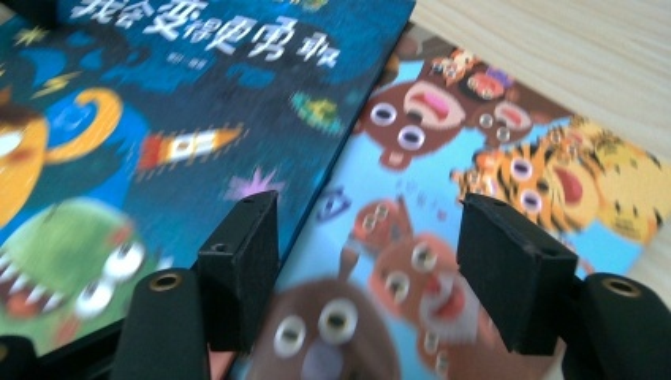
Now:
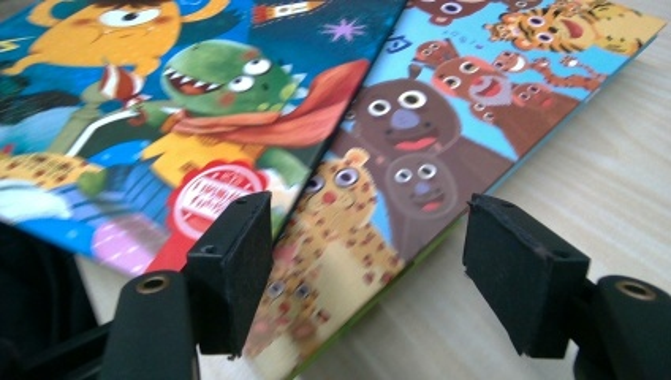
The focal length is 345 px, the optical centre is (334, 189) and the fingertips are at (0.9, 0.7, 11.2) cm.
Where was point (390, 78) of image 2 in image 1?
[313, 276]
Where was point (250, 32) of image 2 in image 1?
[130, 189]
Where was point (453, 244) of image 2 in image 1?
out of view
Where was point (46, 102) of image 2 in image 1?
out of view
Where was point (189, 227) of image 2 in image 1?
out of view
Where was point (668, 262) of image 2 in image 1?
out of view
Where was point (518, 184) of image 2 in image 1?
out of view
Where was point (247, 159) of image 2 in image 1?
out of view
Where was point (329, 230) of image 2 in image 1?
out of view
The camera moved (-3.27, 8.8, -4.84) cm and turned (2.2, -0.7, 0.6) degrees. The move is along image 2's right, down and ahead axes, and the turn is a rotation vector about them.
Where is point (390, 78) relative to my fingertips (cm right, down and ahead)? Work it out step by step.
Same point in image 1: (313, 276)
Lens distortion: small
Corrected for the turn = (313, 276) rotated by (-2.2, 0.7, -0.6) degrees = (318, 290)
Parallax in y = 290 - 78 = 212 px
Pixels from centre = 290 - 189 = 101 px
Depth = (focal length * move down - pixels from centre * move ahead) / parallax = (345 * 8.8 - 101 * (-4.84)) / 212 = (3036 - (-488.84)) / 212 = 3524.84 / 212 = 16.6 cm
Right of the camera = (x - centre x) * depth / focal length = (390 - 334) * 16.6 / 345 = 2.7 cm
Down from the camera = (y - centre y) * depth / focal length = (78 - 189) * 16.6 / 345 = -5.3 cm
Offset = (right, down, depth) - fingertips = (2.7, -5.3, 16.6) - (0.9, 0.7, 11.2) = (1.8, -6.0, 5.4) cm
Is that point where the fingertips would close? no
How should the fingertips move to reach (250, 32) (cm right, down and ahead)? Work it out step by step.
Same point in image 1: (130, 189)
Lens distortion: small
Corrected for the turn = (130, 189) rotated by (-2.2, 0.7, -0.6) degrees = (136, 204)
Parallax in y = 204 - 32 = 172 px
Pixels from centre = 204 - 189 = 15 px
Depth = (focal length * move down - pixels from centre * move ahead) / parallax = (345 * 8.8 - 15 * (-4.84)) / 172 = (3036 - (-72.6)) / 172 = 3108.6 / 172 = 18.1 cm
Right of the camera = (x - centre x) * depth / focal length = (250 - 334) * 18.1 / 345 = -4.4 cm
Down from the camera = (y - centre y) * depth / focal length = (32 - 189) * 18.1 / 345 = -8.2 cm
Offset = (right, down, depth) - fingertips = (-4.4, -8.2, 18.1) - (0.9, 0.7, 11.2) = (-5.3, -8.9, 6.9) cm
Is that point where the fingertips would close? no
